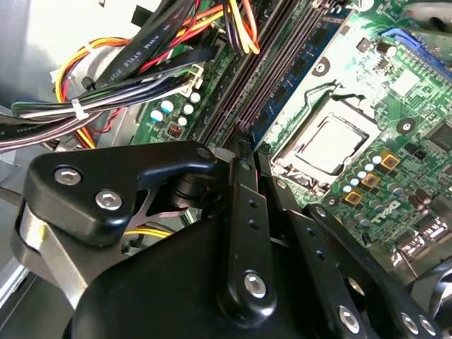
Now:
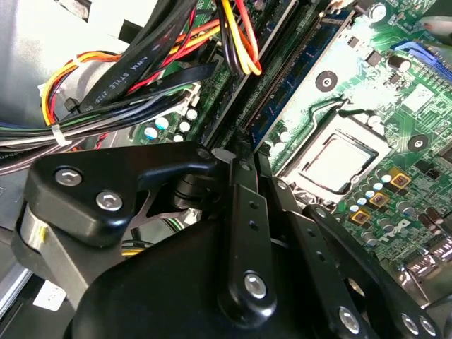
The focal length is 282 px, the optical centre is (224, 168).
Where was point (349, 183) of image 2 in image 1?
[342, 165]
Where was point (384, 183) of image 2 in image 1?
[375, 165]
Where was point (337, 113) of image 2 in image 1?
[330, 97]
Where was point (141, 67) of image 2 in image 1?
[153, 46]
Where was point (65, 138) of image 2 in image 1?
[84, 110]
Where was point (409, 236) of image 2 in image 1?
[400, 217]
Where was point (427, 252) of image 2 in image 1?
[417, 233]
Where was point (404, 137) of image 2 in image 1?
[393, 120]
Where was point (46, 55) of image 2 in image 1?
[58, 43]
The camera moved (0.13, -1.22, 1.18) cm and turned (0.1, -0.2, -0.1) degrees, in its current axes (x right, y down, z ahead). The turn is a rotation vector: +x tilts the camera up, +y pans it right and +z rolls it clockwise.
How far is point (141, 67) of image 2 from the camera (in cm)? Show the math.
In image 1: (153, 46)
Lens distortion: small
Corrected for the turn = (153, 46) rotated by (-0.1, 0.2, 0.1) degrees = (154, 47)
Shift in y = 47 - 67 = -20 px
Pixels from centre = 47 - 168 = -121 px
Depth = (focal length * move down - pixels from centre * move ahead) / shift = (282 * (-1.22) - (-121) * 1.18) / (-20) = (-344.04 - (-142.78)) / (-20) = -201.26 / (-20) = 10.1 cm
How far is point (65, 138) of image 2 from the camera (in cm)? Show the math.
In image 1: (84, 110)
Lens distortion: small
Corrected for the turn = (84, 110) rotated by (-0.1, 0.2, 0.1) degrees = (85, 110)
Shift in y = 110 - 138 = -28 px
Pixels from centre = 110 - 168 = -58 px
Depth = (focal length * move down - pixels from centre * move ahead) / shift = (282 * (-1.22) - (-58) * 1.18) / (-28) = (-344.04 - (-68.44)) / (-28) = -275.6 / (-28) = 9.8 cm
